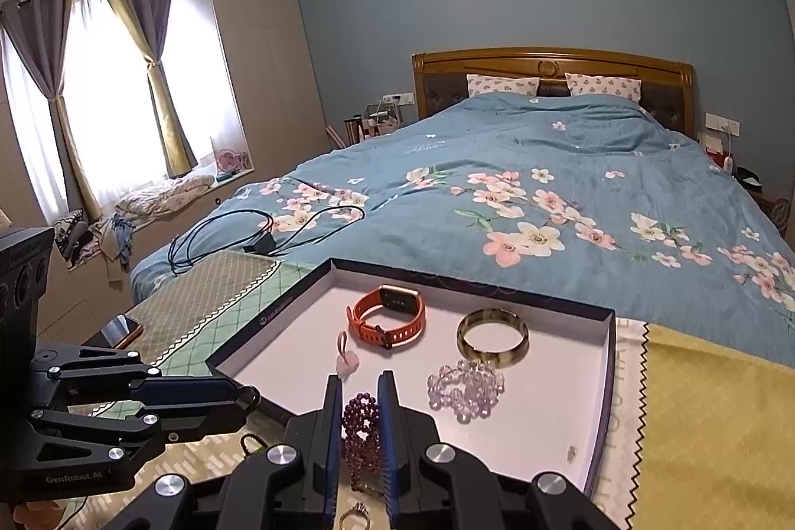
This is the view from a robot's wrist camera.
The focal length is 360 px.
The estimated width of the orange watch is 69 mm.
The image puts the orange watch at a depth of 338 mm.
The distance from the camera to the phone is 407 mm.
Relative to the camera, the tray at pixel (547, 422) sits at a depth of 214 mm.
